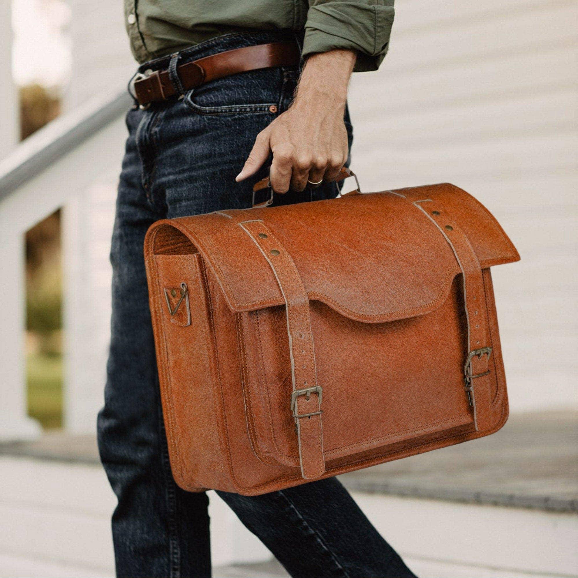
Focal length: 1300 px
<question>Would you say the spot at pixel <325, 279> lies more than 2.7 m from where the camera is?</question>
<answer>No.</answer>
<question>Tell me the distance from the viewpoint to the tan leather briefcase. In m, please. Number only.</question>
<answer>1.34</answer>
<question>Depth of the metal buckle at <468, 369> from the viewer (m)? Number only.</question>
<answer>1.42</answer>
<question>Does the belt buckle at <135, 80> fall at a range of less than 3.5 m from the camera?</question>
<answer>Yes.</answer>
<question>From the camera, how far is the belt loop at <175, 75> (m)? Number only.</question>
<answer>1.41</answer>
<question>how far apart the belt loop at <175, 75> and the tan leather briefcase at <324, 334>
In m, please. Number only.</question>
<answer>0.33</answer>
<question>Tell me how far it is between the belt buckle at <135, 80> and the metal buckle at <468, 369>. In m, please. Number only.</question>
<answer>0.49</answer>
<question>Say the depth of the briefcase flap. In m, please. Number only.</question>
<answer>1.36</answer>
